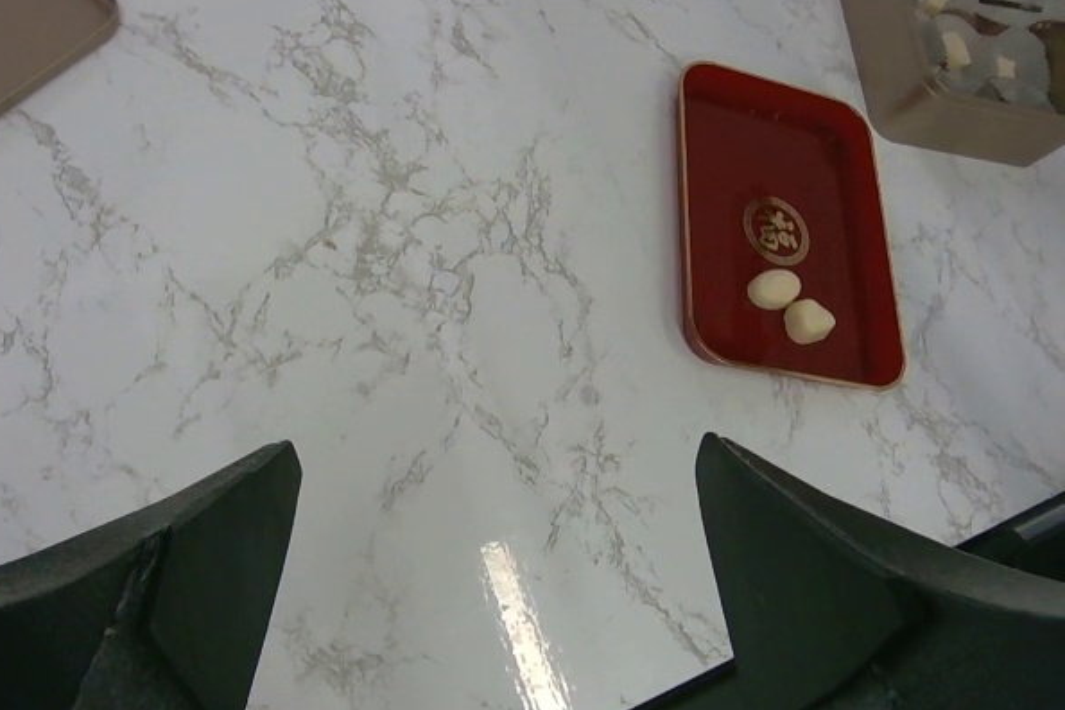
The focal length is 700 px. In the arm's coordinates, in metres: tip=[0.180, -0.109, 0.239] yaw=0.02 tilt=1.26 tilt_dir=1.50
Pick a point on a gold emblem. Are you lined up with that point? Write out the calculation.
Gold emblem: pixel (771, 223)
Where the gripper would land if lowered vertically: (374, 562)
Offset right in the picture ≈ 0.268 m
Offset up in the picture ≈ 0.244 m
Picture right, in the arm's axes = (cos(yaw), sin(yaw)) = (cos(0.02), sin(0.02)) = (1.000, 0.020)
Picture up, in the arm's axes = (-sin(yaw), cos(yaw)) = (-0.020, 1.000)
Move = offset right · picture right + offset up · picture up = 0.268 · (1.000, 0.020) + 0.244 · (-0.020, 1.000) = (0.263, 0.249) m
New position = tip + move = (0.180, -0.109) + (0.263, 0.249) = (0.443, 0.140) m
Length of the move = √(0.263² + 0.249²) = 0.362 m
Lined up (within 0.02 m)? 0.362 ≥ 0.02, so no
